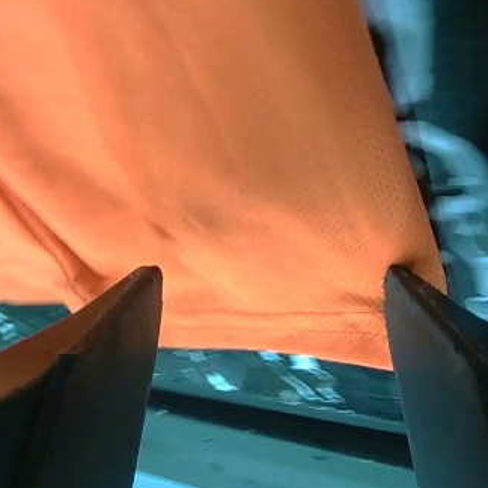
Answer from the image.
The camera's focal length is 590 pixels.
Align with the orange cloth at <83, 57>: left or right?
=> left
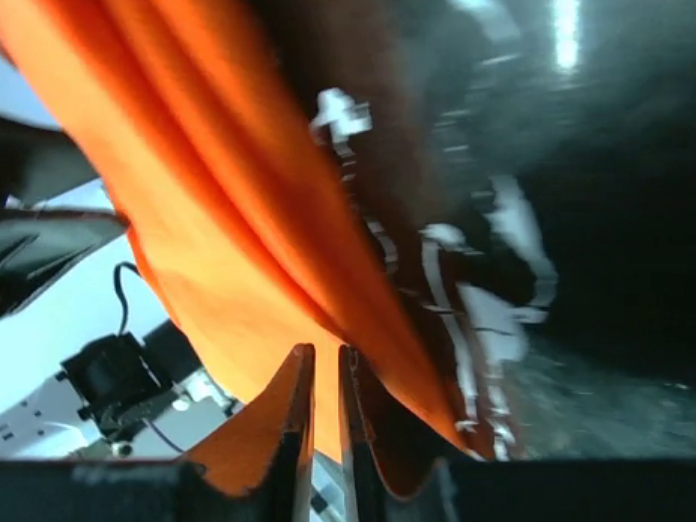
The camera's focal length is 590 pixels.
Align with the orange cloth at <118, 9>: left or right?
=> left
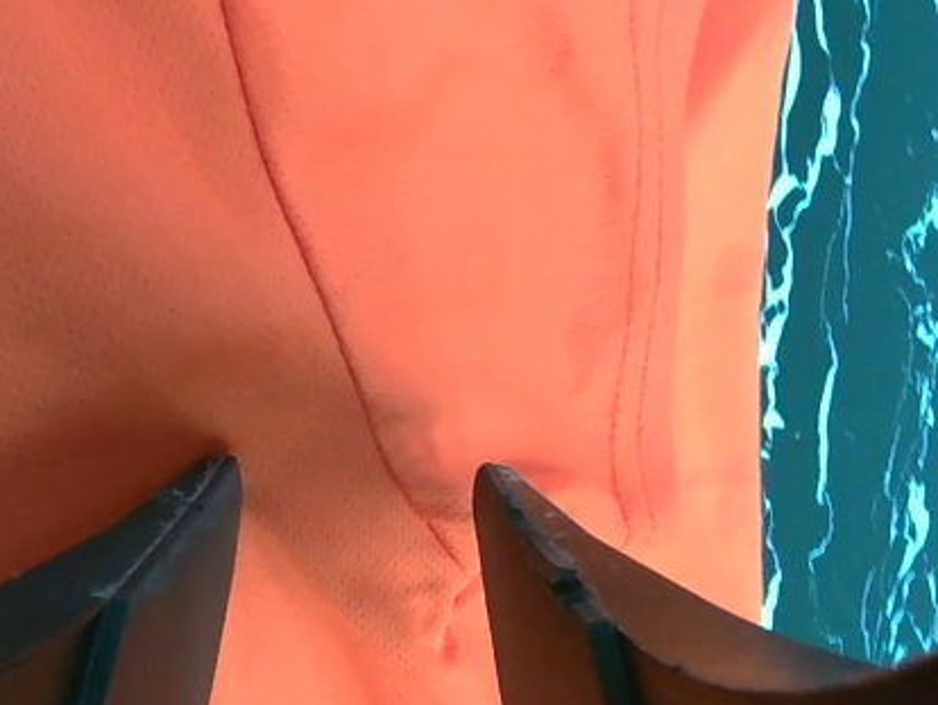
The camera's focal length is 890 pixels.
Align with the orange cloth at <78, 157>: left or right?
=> left
